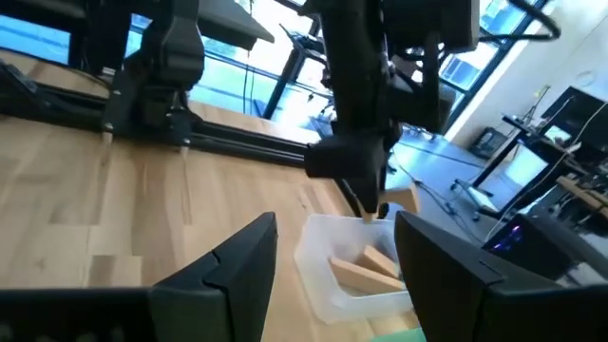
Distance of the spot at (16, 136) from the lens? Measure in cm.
37.8 cm.
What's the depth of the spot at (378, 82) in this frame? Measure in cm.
30.3 cm.
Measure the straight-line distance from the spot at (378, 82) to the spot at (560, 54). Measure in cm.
520.0 cm.
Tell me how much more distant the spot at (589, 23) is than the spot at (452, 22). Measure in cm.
360.6 cm.
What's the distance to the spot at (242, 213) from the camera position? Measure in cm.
45.5 cm.
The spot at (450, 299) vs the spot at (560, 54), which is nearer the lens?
The spot at (450, 299).
